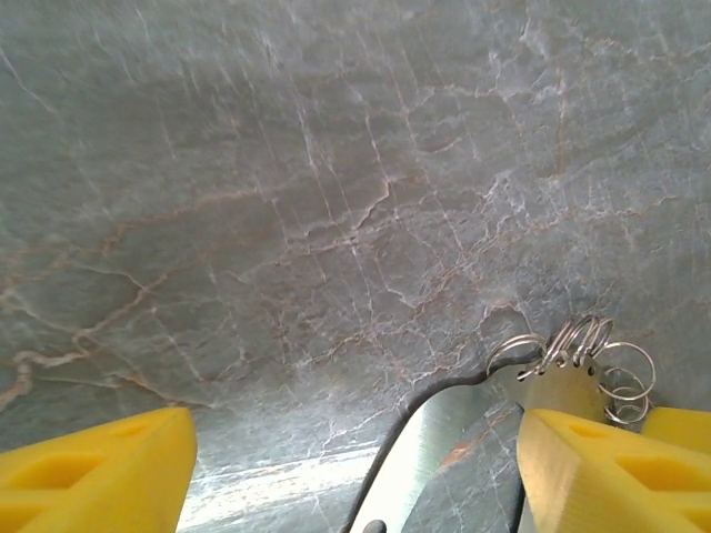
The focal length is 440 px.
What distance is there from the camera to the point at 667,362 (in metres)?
0.204

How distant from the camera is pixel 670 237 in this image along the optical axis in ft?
0.662

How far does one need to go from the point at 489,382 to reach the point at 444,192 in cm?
7.0

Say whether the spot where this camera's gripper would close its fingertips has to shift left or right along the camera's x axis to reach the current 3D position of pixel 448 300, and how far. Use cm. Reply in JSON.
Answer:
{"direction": "right", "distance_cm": 3.2}

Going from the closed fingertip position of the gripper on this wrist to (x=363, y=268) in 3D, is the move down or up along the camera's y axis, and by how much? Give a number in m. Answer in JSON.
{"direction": "up", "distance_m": 0.034}

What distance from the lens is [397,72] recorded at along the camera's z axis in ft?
0.454

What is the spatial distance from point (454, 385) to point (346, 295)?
5.3 centimetres

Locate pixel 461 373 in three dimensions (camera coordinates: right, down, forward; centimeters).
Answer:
(3.9, 3.7, 15.3)

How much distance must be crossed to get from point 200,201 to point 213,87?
3.1 centimetres

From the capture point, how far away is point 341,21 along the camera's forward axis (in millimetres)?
130

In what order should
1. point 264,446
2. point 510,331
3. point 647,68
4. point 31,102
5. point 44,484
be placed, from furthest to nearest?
point 647,68 → point 510,331 → point 264,446 → point 31,102 → point 44,484

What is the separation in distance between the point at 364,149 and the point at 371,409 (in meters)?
0.081

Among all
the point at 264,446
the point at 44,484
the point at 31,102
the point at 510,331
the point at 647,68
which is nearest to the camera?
the point at 44,484

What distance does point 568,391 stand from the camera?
0.566 ft

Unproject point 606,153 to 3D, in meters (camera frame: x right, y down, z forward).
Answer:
(0.107, -0.048, 0.181)

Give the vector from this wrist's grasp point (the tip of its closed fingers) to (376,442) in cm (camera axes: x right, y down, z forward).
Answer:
(0.7, 2.1, 4.6)

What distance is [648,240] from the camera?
19.5 centimetres

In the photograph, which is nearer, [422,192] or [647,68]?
[422,192]

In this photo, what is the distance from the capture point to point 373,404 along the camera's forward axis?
139 millimetres

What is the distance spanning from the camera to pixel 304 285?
0.128 metres

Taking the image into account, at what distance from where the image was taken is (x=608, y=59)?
7.09 inches

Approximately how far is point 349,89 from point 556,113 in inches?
3.47

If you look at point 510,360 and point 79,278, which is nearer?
point 79,278

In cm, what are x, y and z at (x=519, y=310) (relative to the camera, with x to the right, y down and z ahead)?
(6.3, 1.6, 16.3)

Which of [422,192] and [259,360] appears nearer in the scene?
[259,360]

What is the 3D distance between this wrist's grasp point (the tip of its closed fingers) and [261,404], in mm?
40

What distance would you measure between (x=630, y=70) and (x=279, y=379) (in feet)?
0.632
